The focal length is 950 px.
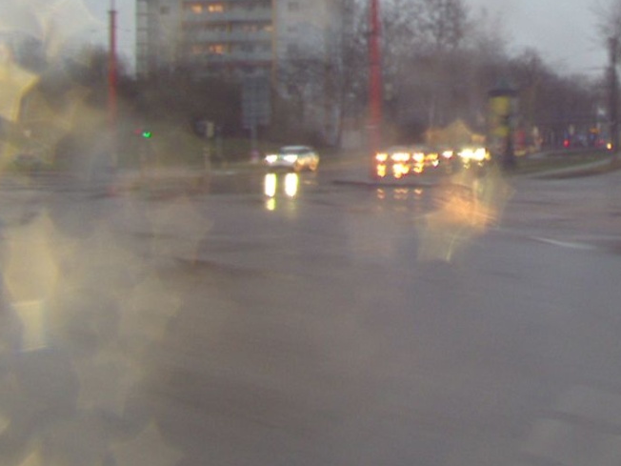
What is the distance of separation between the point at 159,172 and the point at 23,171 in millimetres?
10354

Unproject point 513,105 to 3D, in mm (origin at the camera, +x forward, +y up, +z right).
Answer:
(51215, 6767, 11270)

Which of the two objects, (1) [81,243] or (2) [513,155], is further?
(2) [513,155]

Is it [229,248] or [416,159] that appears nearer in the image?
[229,248]

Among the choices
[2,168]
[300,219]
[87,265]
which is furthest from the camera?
[2,168]

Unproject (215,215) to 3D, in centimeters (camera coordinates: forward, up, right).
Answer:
(2042, 37, -192)

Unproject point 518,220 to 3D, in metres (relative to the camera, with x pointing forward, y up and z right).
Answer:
(18.30, 0.22, 4.09)

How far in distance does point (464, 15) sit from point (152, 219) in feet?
183

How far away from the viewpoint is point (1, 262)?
42.5 feet

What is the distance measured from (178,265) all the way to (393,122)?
33333 mm

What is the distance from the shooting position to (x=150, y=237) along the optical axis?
16.0 m

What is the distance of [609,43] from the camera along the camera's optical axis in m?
65.9

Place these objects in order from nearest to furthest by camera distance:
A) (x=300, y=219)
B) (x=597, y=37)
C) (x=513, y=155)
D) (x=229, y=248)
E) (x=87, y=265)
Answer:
(x=87, y=265) < (x=229, y=248) < (x=300, y=219) < (x=513, y=155) < (x=597, y=37)

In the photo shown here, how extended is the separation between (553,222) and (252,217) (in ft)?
20.6

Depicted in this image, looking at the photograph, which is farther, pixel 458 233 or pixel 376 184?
pixel 376 184

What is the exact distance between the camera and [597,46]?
67.2 m

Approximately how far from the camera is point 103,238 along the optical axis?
16.0 metres

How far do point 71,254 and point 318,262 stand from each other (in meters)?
3.59

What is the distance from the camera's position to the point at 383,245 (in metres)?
13.7

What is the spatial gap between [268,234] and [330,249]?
2540mm

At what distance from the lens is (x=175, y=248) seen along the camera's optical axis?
14.4 metres

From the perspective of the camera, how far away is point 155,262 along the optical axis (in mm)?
12502

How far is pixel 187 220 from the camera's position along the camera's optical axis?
1906cm
